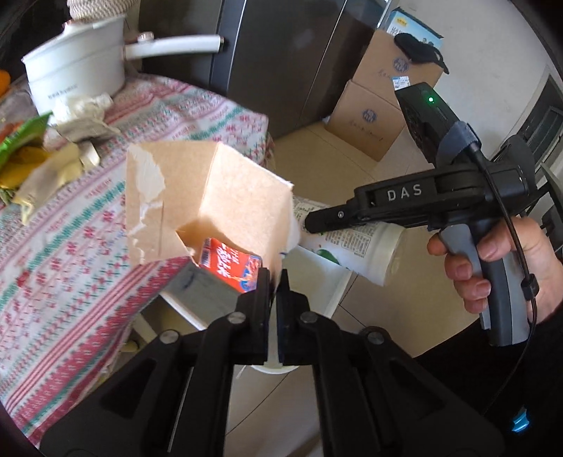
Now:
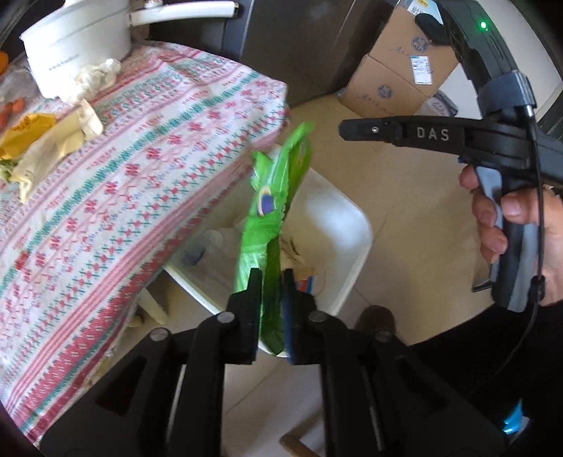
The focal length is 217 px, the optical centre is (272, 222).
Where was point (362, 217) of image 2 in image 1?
hidden
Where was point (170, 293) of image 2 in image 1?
[164, 319]
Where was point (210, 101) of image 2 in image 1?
[198, 136]
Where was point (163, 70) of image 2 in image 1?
[154, 105]
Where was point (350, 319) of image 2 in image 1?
hidden
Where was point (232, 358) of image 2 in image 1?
on the gripper
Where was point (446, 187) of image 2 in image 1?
hidden
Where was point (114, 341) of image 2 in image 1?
[109, 358]
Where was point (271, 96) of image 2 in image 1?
[254, 130]
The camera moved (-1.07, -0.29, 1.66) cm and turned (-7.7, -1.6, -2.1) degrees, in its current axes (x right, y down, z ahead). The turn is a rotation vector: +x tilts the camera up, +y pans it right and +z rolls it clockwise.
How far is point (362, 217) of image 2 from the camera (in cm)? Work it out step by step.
Match in image 1: hidden, so can't triangulate
Depth by eye: about 28.4 cm
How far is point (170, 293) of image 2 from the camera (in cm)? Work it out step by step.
Match in image 1: (164, 319)
Lens distortion: too large to triangulate
Depth by eye: about 40.6 cm
